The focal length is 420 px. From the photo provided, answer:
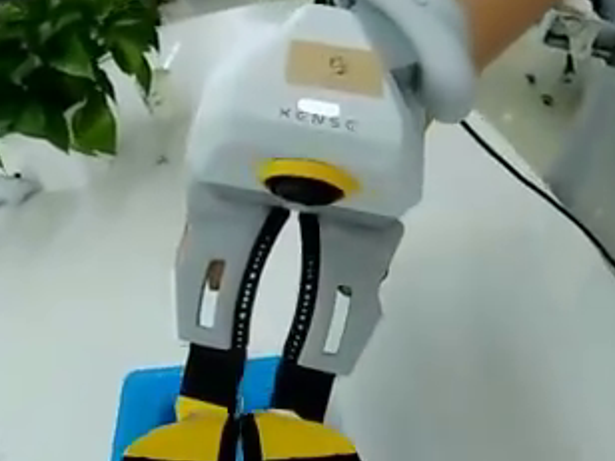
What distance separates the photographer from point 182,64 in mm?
974

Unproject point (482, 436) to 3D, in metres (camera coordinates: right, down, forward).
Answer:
(0.125, 0.139, 0.251)

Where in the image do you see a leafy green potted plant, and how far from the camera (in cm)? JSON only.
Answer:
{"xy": [32, 64], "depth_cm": 36.7}

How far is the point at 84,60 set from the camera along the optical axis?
14.86 inches

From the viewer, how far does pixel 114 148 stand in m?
0.494

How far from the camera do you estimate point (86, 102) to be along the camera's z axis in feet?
1.489

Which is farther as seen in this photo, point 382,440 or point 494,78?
point 494,78

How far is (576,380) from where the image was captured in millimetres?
268

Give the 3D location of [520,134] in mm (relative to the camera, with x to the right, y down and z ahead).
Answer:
(1154, -497, 2033)

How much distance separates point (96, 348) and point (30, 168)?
38.3cm

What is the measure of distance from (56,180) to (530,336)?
656 millimetres

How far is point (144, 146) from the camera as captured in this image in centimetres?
63.7

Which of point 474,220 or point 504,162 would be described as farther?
point 504,162

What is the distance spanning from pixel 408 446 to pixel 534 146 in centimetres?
208.5

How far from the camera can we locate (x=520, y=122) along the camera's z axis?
2.122 metres

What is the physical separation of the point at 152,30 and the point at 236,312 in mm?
467

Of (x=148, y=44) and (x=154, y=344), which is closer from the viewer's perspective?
(x=154, y=344)

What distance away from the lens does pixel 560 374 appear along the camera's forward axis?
0.902 ft
